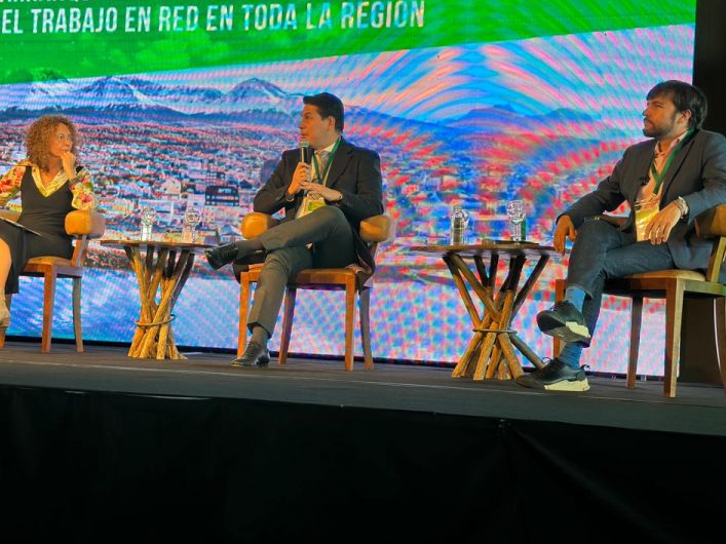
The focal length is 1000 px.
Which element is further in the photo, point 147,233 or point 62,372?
point 147,233

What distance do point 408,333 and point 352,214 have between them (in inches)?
48.6

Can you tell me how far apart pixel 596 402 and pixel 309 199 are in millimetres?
2210

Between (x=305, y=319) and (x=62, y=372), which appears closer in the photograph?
(x=62, y=372)

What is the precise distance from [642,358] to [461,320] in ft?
3.16

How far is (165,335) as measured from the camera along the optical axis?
4.75 m

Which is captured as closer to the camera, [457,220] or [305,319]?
[457,220]

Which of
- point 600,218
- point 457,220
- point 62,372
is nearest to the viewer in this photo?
point 62,372

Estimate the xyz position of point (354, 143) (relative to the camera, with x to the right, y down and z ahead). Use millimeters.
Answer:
(-46, -721, 5599)

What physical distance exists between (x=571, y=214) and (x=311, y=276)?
1.14 meters

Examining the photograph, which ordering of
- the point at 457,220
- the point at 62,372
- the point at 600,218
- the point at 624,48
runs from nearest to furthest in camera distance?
1. the point at 62,372
2. the point at 600,218
3. the point at 457,220
4. the point at 624,48

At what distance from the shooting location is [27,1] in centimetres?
614

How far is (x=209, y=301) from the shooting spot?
19.0 ft

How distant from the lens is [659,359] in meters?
5.20

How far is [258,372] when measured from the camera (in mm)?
3566

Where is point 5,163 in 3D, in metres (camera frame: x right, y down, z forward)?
(-2.21, -0.67, 6.16)

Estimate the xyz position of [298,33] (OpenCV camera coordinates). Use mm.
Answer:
(-369, -1360, 5695)

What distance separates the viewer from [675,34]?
5202 mm

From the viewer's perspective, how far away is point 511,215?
4276 millimetres

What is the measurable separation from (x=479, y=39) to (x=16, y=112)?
2857 millimetres

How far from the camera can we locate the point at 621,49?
526 cm

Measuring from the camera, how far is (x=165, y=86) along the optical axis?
5.93 m

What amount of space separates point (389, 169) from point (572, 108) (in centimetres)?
103
